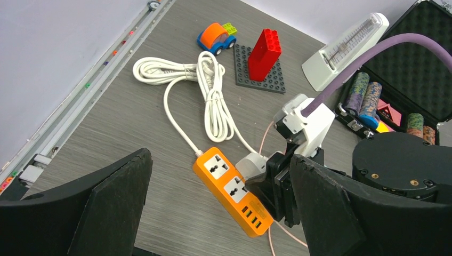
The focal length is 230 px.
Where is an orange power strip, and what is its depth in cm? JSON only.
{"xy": [220, 176], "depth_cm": 38.1}
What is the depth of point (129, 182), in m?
0.111
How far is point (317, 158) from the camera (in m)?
0.262
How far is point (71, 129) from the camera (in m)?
0.387
